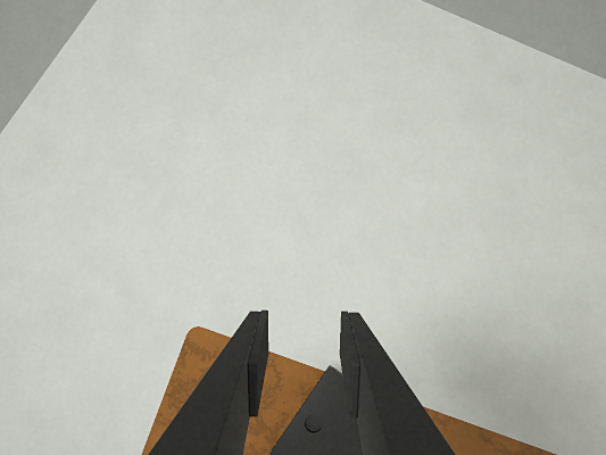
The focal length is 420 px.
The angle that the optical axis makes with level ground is 75 deg.
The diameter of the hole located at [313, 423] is 1.7 cm.
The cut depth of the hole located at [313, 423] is 0.8 cm.
